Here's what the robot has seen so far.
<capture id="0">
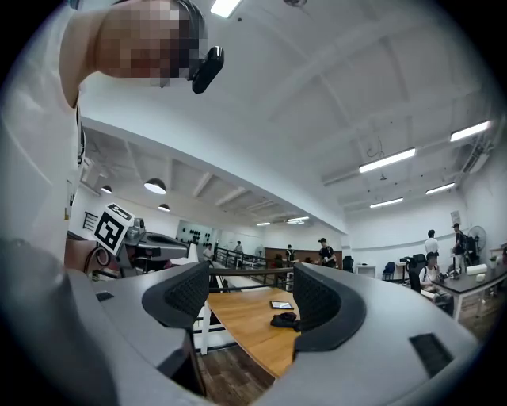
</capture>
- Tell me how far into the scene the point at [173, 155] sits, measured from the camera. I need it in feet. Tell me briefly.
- Depth: 4.0 feet.
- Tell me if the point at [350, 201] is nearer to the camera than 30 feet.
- yep
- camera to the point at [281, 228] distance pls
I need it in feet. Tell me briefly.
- Roughly 23.1 feet from the viewpoint.
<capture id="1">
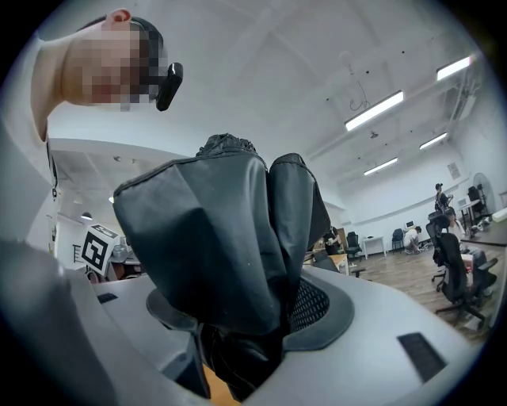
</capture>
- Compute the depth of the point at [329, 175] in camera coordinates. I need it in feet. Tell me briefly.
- Maybe 13.6 feet.
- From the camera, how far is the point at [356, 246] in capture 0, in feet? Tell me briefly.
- It's about 14.0 feet away.
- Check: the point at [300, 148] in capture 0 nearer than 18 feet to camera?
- yep
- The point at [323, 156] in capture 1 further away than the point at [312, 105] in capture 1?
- yep
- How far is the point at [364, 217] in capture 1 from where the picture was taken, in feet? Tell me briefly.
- Approximately 12.7 feet.
